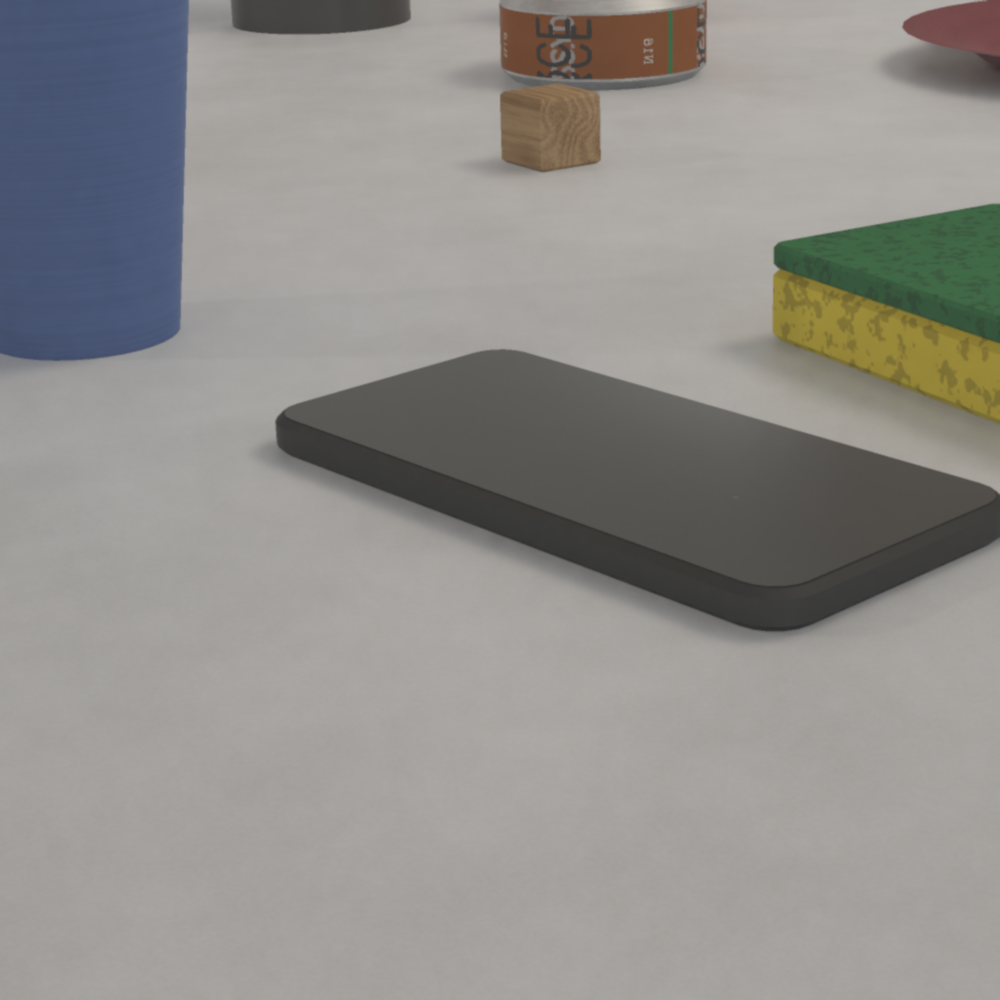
Estimate the real-world distance between the phone located at (x=648, y=485) and the surface at (x=870, y=592). In cm, please.
=> 5.5
The cube located at (x=550, y=127) and the phone located at (x=648, y=485): which one is nearer to the camera?
=> phone
What's the depth of the surface at (x=194, y=225) in this frame, in cm?
=> 66.3
For the log: distance between the cube located at (x=550, y=127) and the surface at (x=937, y=170), in cm?
=> 12.7
Could you estimate how far the surface at (x=937, y=170) is from the camera, in cm?
=> 70.7
Could you figure out which of the surface at (x=158, y=111) and the surface at (x=769, y=462) is farther away?
=> surface at (x=158, y=111)
Give me the direct distance from the surface at (x=158, y=111) to the surface at (x=194, y=225). In cm, please.
=> 14.5
Which is closest to the camera between the surface at (x=706, y=529) and the surface at (x=834, y=42)?
=> surface at (x=706, y=529)
